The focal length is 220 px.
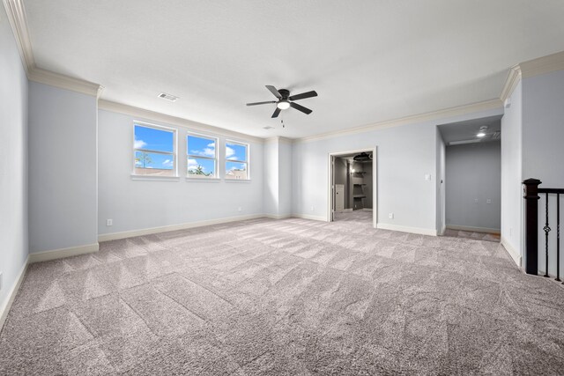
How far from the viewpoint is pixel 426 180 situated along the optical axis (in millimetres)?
5066

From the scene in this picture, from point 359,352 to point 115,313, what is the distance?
2004mm

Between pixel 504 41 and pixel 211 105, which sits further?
pixel 211 105

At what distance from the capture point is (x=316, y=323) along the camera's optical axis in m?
1.76

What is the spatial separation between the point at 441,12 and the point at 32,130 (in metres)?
5.26

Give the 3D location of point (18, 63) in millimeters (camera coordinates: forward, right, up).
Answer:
(2543, -3029, 1426)

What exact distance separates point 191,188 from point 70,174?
2518 mm

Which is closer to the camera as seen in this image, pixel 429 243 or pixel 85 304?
pixel 85 304

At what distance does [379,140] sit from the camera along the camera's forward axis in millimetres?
5828

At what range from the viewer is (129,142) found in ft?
15.6

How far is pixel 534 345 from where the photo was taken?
5.03 feet

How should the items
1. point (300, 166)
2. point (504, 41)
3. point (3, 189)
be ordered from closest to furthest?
point (3, 189)
point (504, 41)
point (300, 166)

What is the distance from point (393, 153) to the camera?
556 cm

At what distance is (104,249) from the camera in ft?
12.5

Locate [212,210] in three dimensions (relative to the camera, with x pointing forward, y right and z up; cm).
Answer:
(627, -196, -65)

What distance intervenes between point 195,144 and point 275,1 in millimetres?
4552

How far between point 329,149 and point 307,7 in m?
5.01

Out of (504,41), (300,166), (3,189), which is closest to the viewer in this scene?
(3,189)

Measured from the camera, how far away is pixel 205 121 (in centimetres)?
564

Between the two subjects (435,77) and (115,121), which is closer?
(435,77)

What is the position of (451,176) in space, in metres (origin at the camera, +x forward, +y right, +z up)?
(6.79, 5.20, 0.35)

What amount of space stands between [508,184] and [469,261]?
67.8 inches

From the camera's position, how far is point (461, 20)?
222 centimetres
